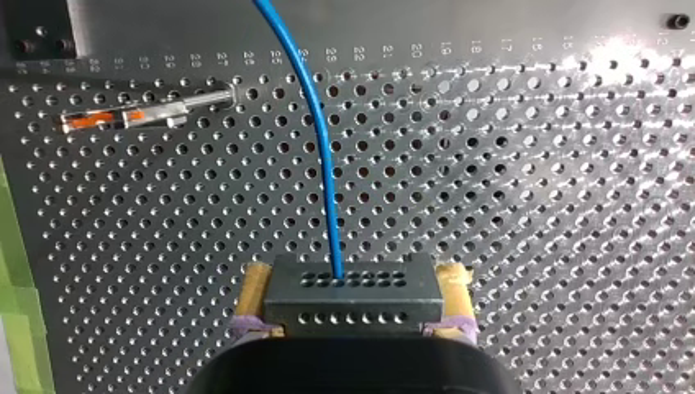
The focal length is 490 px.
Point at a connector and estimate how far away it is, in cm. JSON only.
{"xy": [353, 294], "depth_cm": 11.1}
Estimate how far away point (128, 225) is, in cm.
40.8
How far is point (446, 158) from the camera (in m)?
0.363
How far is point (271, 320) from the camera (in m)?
0.112
